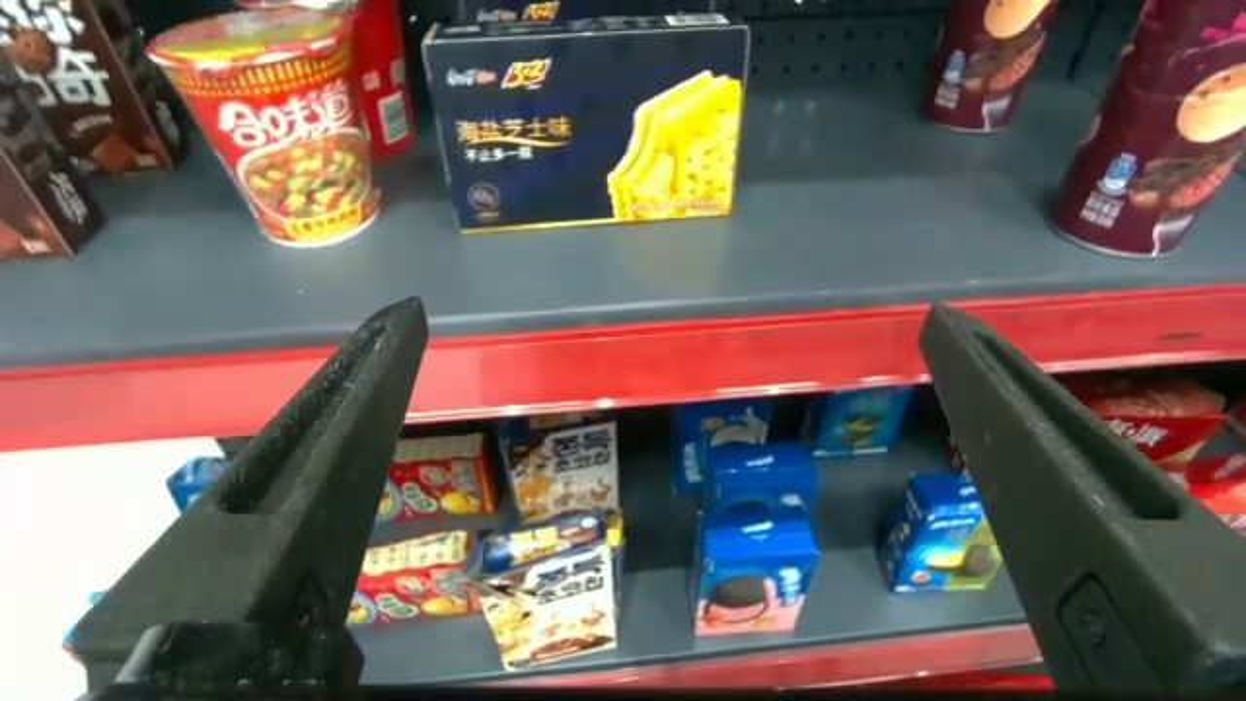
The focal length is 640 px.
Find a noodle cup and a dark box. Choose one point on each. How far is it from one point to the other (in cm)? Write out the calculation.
Noodle cup: pixel (283, 108), depth ~ 30.0 cm
Dark box: pixel (583, 117), depth ~ 32.6 cm
Difference across the image ~ 14.0 cm
Depth difference = 32.6 - 30.0 = 2.6 cm
Total distance = sqrt(difference across the image**2 + depth difference**2) = sqrt(14.0**2 + 2.6**2) = 14.2 cm
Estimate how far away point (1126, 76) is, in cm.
31.2
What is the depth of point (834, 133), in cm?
46.8
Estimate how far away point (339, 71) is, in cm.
31.2
